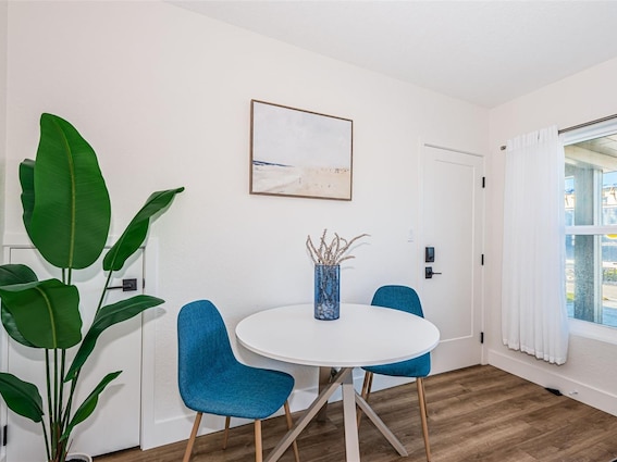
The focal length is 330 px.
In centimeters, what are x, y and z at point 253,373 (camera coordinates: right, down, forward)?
(-30, 78, 180)

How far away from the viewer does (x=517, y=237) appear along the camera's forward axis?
297 cm

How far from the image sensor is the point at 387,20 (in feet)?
6.89

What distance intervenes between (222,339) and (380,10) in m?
2.20

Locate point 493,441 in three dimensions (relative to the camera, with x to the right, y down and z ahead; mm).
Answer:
(1162, 1325, 2015)

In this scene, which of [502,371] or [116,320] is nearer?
[116,320]

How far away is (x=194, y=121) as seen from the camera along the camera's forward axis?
83.9 inches

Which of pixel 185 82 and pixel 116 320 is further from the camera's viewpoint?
pixel 185 82

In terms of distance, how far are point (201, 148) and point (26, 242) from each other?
105 centimetres

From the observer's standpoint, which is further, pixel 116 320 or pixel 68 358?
pixel 68 358

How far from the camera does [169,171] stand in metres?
2.06

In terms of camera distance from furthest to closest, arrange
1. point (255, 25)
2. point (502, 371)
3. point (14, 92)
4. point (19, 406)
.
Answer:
point (502, 371), point (255, 25), point (14, 92), point (19, 406)

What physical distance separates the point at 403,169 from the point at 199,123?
173 cm

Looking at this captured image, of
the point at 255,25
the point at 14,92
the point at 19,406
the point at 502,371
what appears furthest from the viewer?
the point at 502,371

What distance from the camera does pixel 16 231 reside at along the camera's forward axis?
1.77 m

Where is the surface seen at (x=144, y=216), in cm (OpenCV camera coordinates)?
(-78, -7, 159)

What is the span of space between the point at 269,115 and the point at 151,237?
113 centimetres

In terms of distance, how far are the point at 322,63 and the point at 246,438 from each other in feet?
8.84

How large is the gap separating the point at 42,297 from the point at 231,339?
1.23 metres

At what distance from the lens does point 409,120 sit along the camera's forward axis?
9.64 feet

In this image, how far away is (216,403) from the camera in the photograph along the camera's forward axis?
147 cm

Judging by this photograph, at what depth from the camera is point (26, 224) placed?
1.50 meters

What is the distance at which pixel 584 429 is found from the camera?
215cm
